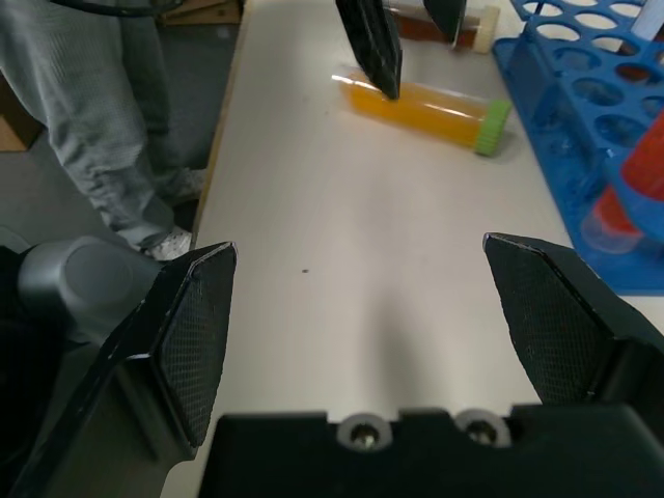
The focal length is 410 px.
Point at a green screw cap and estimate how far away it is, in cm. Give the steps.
Position in the image: (499, 109)
Edges: (482, 155), (501, 101)
Size in pixels = √((501 − 482)² + (155 − 101)²) = 57 px
Actual size ≈ 3.3 cm
Depth = focal length × actual size ÷ size in pixels = 410 × 3.3 ÷ 57 = 23.7 cm
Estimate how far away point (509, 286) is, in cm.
9.4
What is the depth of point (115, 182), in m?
0.838
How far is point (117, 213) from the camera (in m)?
0.893
